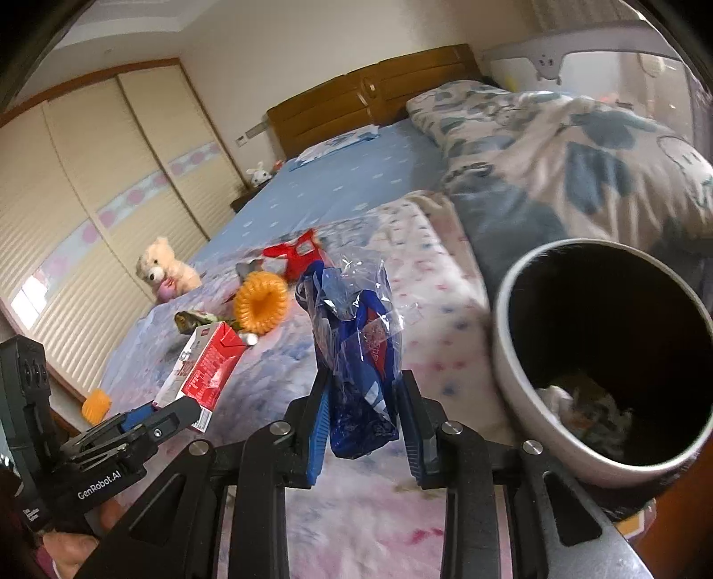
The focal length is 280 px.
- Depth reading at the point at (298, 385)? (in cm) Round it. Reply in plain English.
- It's 22 cm away.
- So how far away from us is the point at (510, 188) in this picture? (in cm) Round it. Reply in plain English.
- Maybe 29 cm.
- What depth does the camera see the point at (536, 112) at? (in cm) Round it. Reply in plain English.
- I'd say 46 cm.
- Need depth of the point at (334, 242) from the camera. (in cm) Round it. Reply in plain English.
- Estimated at 39 cm.
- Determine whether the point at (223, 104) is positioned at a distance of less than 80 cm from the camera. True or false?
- false
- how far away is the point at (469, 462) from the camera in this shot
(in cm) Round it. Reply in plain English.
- It's about 6 cm away.
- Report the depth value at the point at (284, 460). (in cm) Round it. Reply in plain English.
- The depth is 7 cm.
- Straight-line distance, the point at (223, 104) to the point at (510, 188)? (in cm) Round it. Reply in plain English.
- About 272 cm apart.
